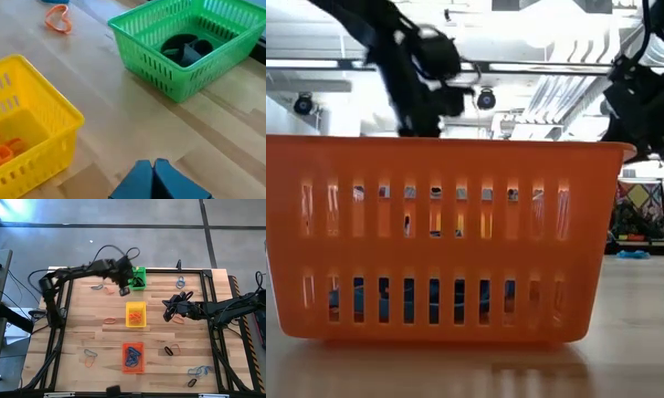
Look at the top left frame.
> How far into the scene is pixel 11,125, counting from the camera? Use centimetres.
28.0 centimetres
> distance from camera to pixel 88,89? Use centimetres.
32.5 centimetres
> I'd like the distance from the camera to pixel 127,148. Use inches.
10.5 inches
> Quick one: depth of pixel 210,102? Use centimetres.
31.2 centimetres
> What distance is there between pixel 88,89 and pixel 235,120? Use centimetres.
15.7 centimetres
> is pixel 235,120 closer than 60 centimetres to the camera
yes
